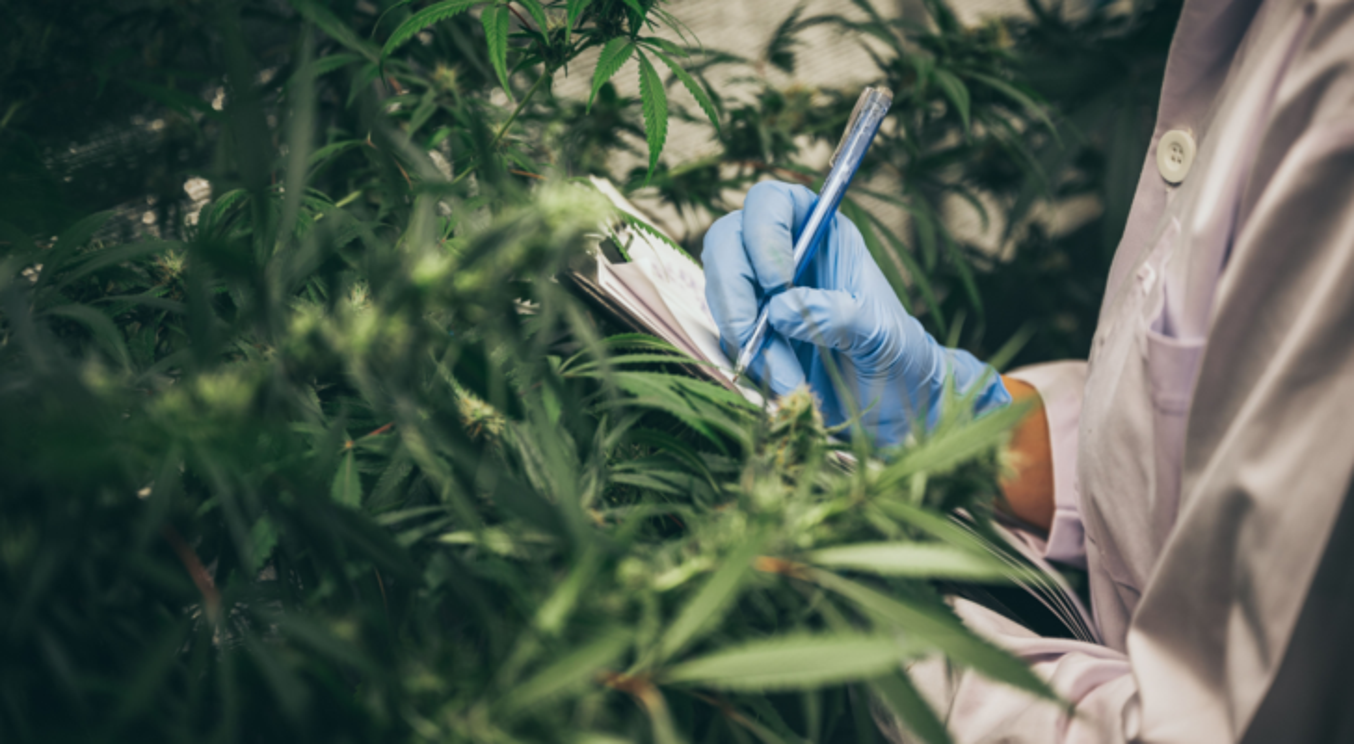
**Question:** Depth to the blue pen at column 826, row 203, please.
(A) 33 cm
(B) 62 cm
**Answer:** A

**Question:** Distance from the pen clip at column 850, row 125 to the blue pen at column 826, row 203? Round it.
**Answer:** 3 cm

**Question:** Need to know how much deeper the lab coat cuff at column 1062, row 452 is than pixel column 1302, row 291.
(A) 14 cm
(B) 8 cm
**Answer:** A

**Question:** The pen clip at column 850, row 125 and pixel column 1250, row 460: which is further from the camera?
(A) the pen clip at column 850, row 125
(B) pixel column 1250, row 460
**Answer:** A

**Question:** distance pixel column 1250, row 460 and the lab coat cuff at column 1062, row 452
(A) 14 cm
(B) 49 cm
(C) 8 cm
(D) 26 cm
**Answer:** A

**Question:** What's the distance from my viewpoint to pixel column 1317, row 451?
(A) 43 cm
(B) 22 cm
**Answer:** B

